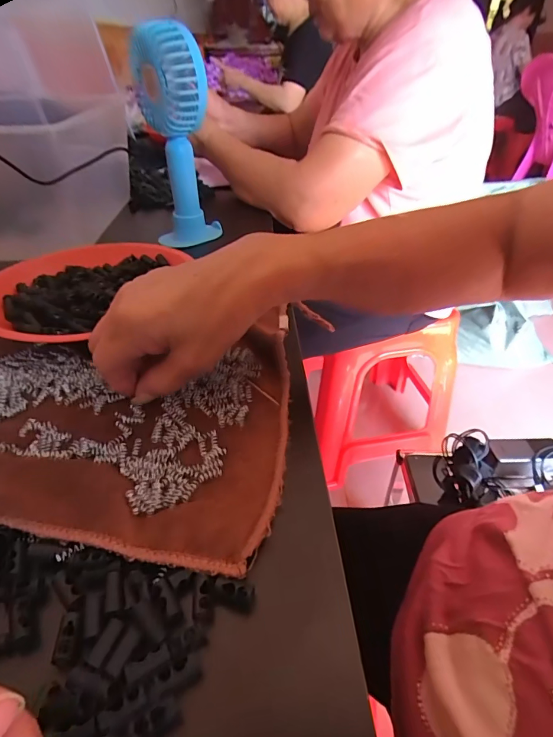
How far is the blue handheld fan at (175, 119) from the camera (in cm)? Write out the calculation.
Endpoints: (159, 18), (197, 245)
Real size ≈ 28.2 cm
Size in the image = √((197 - 159)² + (245 - 18)²) = 230 px
Focal length ≈ 410 px
Depth = focal length × real size / size in the image = 410 × 28.2 / 230 = 50.3 cm
